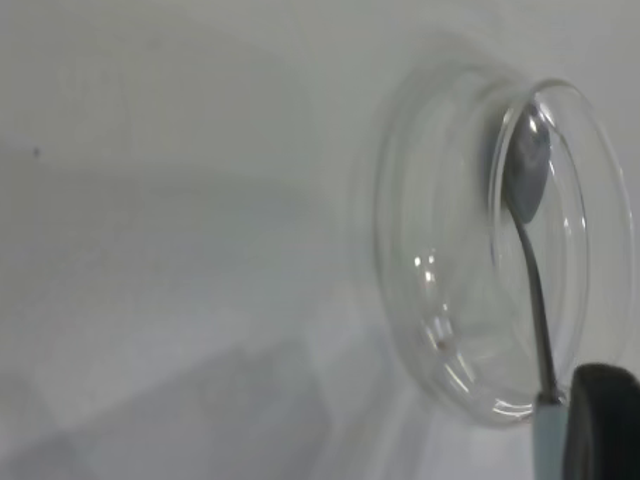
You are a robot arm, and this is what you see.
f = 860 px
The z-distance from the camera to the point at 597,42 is 29.0 centimeters.
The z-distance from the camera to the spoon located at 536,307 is 24.4 centimeters.
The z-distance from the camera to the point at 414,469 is 19.8 centimeters.
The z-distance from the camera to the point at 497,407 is 22.6 centimeters.
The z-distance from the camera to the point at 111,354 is 14.0 centimeters.
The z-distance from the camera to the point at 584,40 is 28.2 centimeters.
